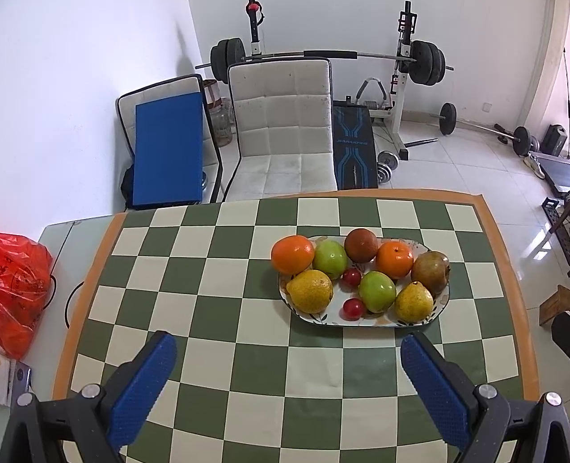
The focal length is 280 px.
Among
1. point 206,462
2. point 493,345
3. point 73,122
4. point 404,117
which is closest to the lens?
point 206,462

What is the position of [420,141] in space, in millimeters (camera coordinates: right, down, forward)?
(1069, -732, 1906)

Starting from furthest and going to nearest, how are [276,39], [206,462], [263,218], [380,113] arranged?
[380,113] > [276,39] > [263,218] > [206,462]

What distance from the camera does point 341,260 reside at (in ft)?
1.33

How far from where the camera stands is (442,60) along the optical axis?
1.29 m

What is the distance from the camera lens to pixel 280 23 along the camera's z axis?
157.8 centimetres

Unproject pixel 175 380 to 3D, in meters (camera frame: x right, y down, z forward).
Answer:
(-0.170, 0.225, 0.351)

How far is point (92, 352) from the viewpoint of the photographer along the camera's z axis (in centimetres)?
37.9

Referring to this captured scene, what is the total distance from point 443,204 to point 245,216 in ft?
1.40

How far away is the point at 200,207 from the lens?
57.6 centimetres

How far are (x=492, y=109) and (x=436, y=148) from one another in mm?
948

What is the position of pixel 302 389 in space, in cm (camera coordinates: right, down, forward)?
(2.4, 21.9, 33.5)

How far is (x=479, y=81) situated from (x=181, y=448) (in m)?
2.89

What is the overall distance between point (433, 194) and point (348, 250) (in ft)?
0.96

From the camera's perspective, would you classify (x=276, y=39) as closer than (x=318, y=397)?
No

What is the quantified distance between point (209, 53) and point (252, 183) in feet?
4.93

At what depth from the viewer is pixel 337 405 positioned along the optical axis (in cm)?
31.6

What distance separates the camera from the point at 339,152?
5.258 feet

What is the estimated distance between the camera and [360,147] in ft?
5.27

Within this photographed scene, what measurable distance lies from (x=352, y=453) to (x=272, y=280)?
30.2 centimetres

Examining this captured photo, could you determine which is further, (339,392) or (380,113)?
(380,113)

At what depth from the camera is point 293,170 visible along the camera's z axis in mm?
1102

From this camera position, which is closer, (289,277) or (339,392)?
(339,392)
